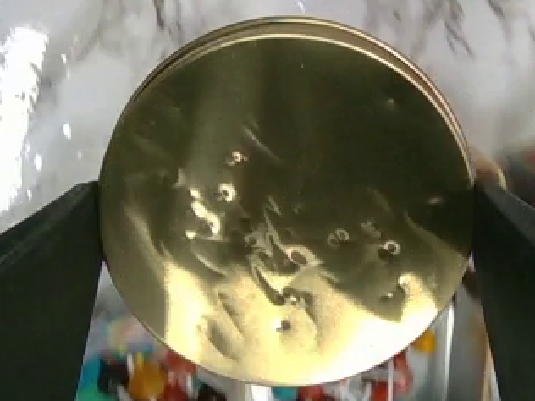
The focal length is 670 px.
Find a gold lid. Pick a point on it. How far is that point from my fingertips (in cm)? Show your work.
Where the fingertips would meet: pixel (290, 199), depth ≈ 14.9 cm
Gold lid: pixel (285, 185), depth ≈ 13.7 cm
Forward = object depth − fingertip depth = 13.7 − 14.9 = -1.2 cm
Right of the fingertips ≈ -0.1 cm
Down from the fingertips ≈ -0.5 cm
Distance = √(forward² + right² + down²) = √((-1.2)² + (-0.1)² + (-0.5)²) = 1.3 cm
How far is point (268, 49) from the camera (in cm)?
12.8
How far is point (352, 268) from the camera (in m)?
0.143
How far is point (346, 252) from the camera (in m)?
0.142
